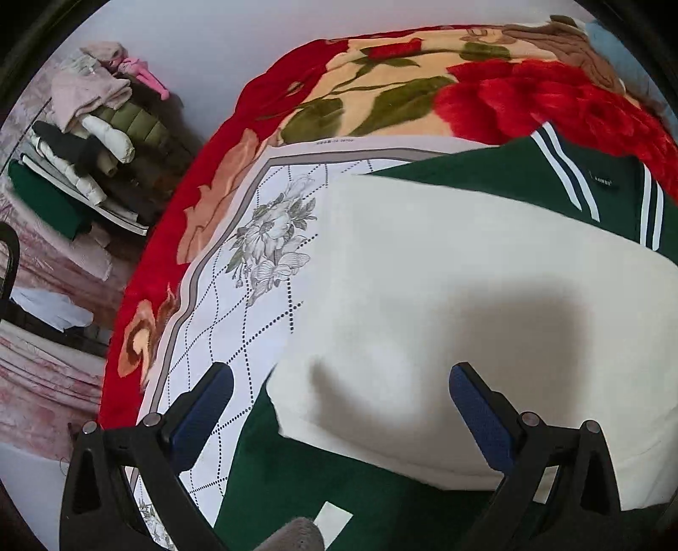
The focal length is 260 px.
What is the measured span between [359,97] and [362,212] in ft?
0.753

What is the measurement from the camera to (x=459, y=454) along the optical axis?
11.4 cm

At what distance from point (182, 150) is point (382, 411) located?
5.544 ft

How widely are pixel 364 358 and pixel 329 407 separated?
1.60 inches

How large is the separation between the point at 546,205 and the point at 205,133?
60.73 inches

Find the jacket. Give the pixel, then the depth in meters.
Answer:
(445,296), 0.157 meters

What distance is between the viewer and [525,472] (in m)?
0.039

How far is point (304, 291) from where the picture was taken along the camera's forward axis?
0.202 m

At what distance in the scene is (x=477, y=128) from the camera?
20.9 centimetres

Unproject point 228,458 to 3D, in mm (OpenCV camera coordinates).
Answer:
(-91, 141, 167)

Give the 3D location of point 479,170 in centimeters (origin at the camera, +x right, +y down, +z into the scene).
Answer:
(11.5, -9.5, 17.5)

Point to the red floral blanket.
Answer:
[551, 97]

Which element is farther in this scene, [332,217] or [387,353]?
[332,217]

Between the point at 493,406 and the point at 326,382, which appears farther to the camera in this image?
the point at 326,382

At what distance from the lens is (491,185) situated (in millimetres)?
167

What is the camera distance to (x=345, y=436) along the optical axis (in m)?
0.146

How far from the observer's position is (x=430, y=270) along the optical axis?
6.61 inches

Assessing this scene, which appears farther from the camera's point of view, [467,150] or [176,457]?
[467,150]

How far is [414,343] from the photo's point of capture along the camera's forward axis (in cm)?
15.5
